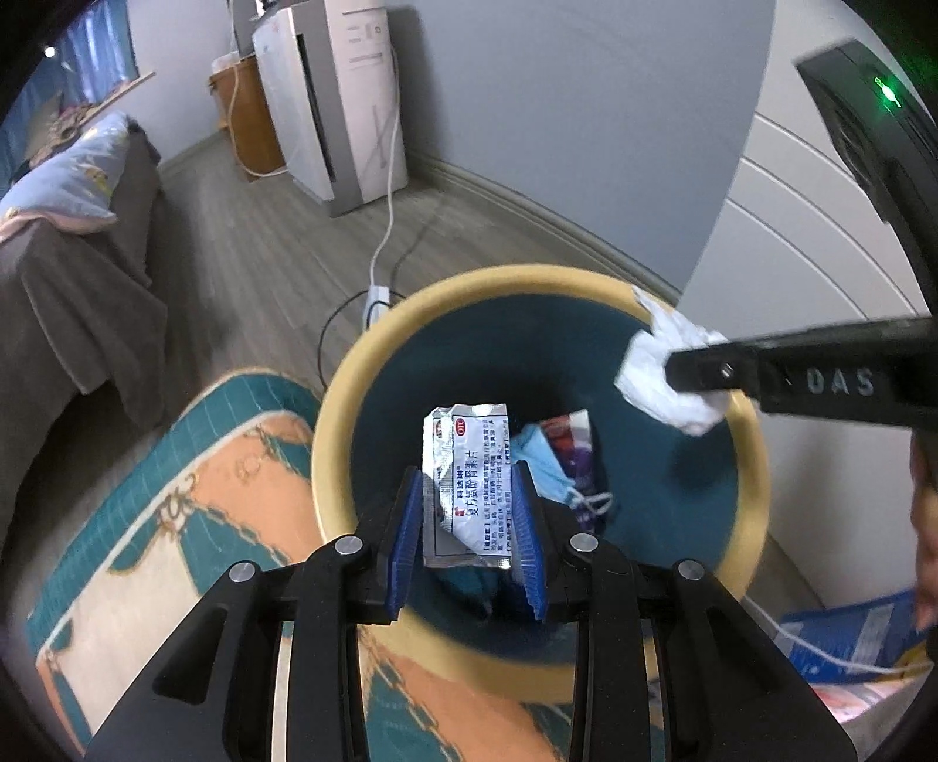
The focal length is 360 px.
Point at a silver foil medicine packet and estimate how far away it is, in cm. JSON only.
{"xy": [467, 469], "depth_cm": 11.8}
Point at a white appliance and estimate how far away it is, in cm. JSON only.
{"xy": [334, 100], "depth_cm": 55.2}
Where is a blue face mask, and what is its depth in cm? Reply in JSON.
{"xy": [545, 463], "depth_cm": 31.1}
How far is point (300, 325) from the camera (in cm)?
58.5
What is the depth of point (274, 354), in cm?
55.1
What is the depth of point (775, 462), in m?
0.307
